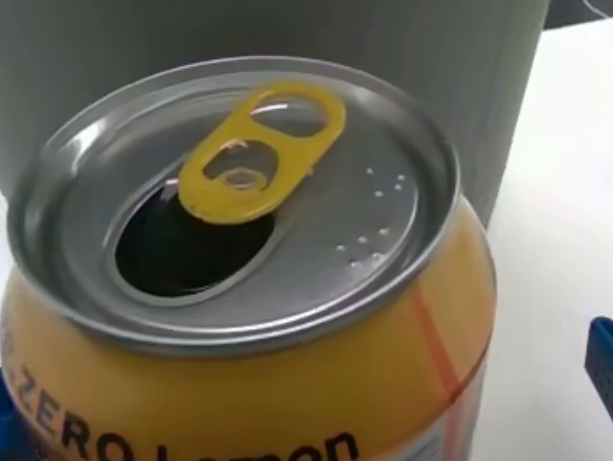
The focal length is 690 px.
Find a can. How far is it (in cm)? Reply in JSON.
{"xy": [263, 356], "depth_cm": 6.8}
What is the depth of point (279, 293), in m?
0.073
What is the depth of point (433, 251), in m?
0.076
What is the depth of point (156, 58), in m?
0.125
